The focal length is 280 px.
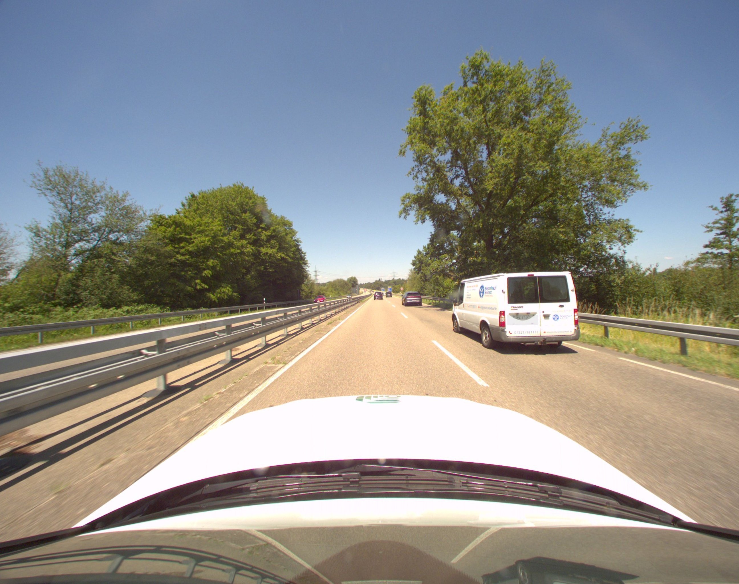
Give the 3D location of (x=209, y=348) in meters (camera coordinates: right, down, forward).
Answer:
(-3.14, 1.10, 5.26)

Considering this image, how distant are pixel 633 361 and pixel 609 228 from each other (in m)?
14.8

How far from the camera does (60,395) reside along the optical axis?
284cm

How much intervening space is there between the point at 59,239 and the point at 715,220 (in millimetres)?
63260

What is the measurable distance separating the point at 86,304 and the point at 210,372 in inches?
862

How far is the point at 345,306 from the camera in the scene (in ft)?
99.7

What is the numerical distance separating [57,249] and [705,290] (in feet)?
133

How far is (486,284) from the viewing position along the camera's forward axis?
736cm

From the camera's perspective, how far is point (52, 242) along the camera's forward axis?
18296 millimetres

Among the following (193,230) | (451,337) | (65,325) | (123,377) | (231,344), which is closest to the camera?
(123,377)

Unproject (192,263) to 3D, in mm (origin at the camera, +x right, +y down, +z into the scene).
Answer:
(-16669, -2459, 25254)

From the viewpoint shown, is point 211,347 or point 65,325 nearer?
point 211,347

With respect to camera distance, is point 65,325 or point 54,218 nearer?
point 65,325

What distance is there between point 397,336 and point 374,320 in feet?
18.7

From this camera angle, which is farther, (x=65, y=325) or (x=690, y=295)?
(x=690, y=295)

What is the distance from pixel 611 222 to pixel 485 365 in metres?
17.6

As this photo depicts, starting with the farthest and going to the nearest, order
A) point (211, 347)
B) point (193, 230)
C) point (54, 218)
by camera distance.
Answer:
point (193, 230) → point (54, 218) → point (211, 347)

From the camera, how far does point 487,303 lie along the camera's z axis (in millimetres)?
7225

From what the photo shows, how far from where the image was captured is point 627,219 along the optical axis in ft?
54.7

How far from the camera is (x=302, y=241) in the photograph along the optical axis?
152ft

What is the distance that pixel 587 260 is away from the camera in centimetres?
1849

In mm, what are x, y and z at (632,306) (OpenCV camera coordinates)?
(17398, 1085, 18670)

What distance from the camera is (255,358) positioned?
665cm
